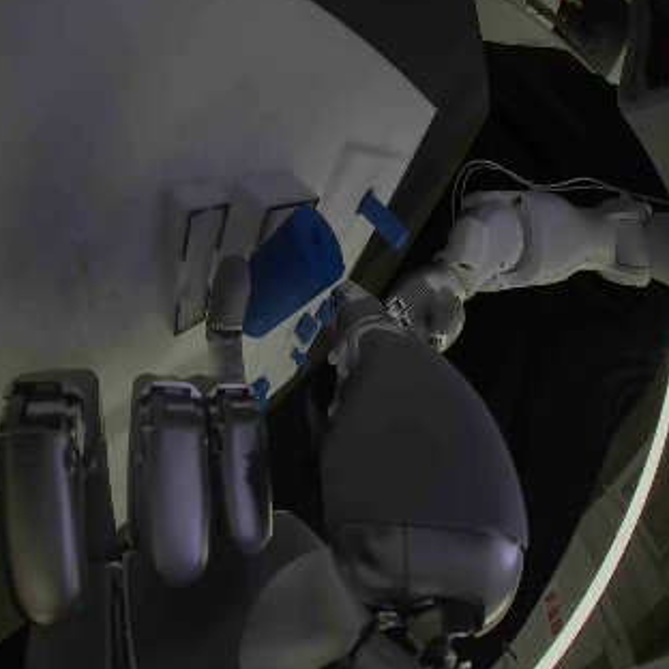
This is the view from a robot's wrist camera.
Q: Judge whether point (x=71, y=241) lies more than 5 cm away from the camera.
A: Yes.
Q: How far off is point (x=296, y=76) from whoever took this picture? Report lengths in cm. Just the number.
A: 10.0
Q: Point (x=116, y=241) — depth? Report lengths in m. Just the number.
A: 0.076
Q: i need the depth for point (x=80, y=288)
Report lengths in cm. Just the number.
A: 7.1
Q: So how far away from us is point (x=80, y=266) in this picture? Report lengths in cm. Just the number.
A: 6.7
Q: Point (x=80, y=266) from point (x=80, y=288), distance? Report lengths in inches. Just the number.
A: 0.3
